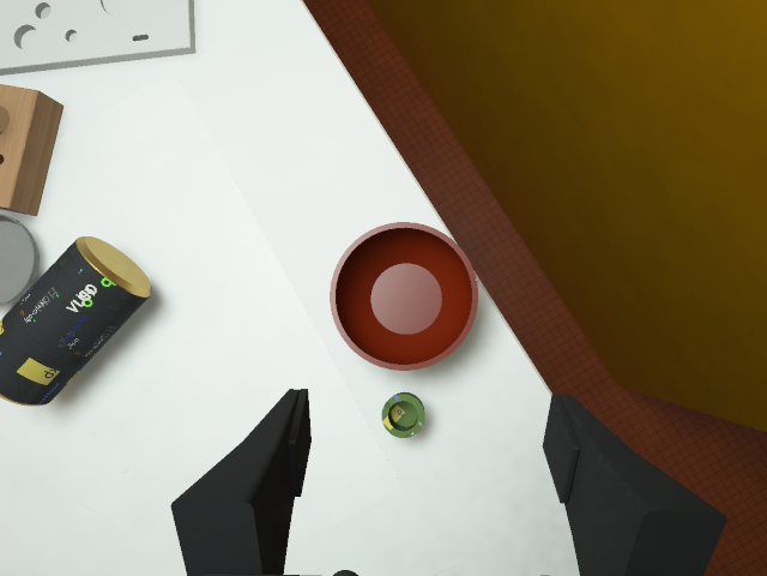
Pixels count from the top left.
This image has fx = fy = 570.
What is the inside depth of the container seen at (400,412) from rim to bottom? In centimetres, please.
1.9
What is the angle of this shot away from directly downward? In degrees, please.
7
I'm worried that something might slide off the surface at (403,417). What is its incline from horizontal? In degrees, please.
1
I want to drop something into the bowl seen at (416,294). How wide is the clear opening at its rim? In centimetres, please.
9.6
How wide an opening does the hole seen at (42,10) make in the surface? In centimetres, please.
1.4
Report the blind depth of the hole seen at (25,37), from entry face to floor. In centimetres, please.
0.8
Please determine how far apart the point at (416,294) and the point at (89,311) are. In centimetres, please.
23.8
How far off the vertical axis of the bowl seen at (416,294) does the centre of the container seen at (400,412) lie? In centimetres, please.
8.6
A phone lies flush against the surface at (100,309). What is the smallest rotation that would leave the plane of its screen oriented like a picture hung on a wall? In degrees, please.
41
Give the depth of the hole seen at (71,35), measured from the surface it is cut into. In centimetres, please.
0.5
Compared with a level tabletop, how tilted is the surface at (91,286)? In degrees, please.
22
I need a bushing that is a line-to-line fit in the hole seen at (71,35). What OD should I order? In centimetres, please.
1.1
